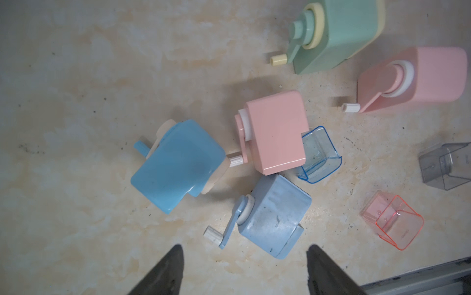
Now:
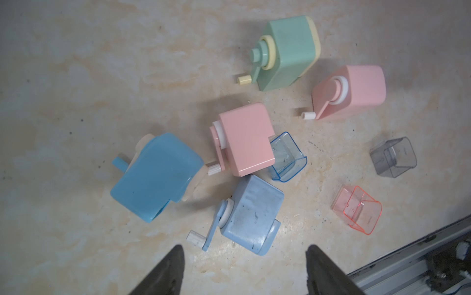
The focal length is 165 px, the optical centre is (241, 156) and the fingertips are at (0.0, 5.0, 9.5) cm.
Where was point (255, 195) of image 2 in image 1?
[279, 197]
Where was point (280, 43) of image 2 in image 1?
[332, 16]
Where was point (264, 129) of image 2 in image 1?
[296, 124]
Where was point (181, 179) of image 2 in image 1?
[201, 172]
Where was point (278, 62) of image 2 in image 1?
[326, 41]
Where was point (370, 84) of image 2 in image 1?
[446, 74]
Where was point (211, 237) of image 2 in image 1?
[228, 236]
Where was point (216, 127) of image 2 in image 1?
[242, 116]
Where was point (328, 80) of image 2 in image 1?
[385, 64]
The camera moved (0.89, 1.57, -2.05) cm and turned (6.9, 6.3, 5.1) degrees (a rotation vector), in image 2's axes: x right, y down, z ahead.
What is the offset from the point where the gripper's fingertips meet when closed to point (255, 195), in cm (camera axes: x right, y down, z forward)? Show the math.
In image 1: (279, 197)
Lens distortion: small
With the camera's turn undone = (279, 197) rotated by (-6.9, -6.3, -5.1) degrees = (266, 215)
Disparity in y = 215 - 195 = 20 px
Pixels from centre = 215 - 156 = 59 px
Depth = (focal length × move down - pixels from centre × move ahead) / disparity = (165 × 1.57 - 59 × (-2.05)) / 20 = (259.05 - (-120.95)) / 20 = 380 / 20 = 19.0 cm
Right of the camera ≈ 1.7 cm
Down from the camera ≈ 4.2 cm
From the fingertips = (right, down, depth) - fingertips = (1.7, 4.2, 19.0) - (0.0, 5.0, 9.5) = (1.7, -0.8, 9.5) cm
Is that point where the fingertips would close? no
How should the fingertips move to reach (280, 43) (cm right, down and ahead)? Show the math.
In image 1: (332, 16)
Lens distortion: small
With the camera's turn undone = (332, 16) rotated by (-6.9, -6.3, -5.1) degrees = (293, 47)
Disparity in x = 293 - 280 = 13 px
Pixels from centre = 293 - 241 = 52 px
Depth = (focal length × move right - pixels from centre × move ahead) / disparity = (165 × 0.89 - 52 × (-2.05)) / 13 = (146.85 - (-106.6)) / 13 = 253.45 / 13 = 19.5 cm
Right of the camera ≈ 4.6 cm
Down from the camera ≈ -12.4 cm
From the fingertips = (right, down, depth) - fingertips = (4.6, -12.4, 19.5) - (0.0, 5.0, 9.5) = (4.6, -17.4, 10.0) cm
Is that point where the fingertips would close? no
